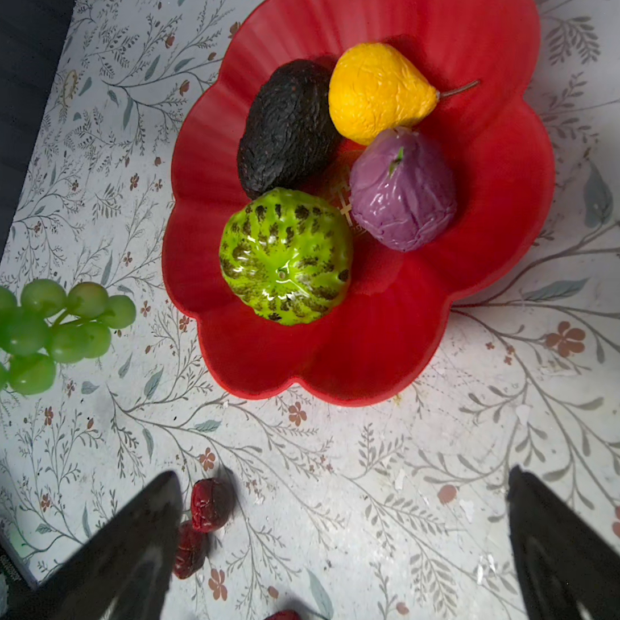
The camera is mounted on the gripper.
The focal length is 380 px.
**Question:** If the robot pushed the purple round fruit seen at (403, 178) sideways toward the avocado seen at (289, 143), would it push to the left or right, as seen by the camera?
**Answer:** Left

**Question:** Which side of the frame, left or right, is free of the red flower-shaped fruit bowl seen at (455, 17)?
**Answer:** Left

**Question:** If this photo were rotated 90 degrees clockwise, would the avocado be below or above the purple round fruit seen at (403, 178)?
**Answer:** Above

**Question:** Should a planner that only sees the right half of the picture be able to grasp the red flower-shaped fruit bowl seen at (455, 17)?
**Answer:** Yes

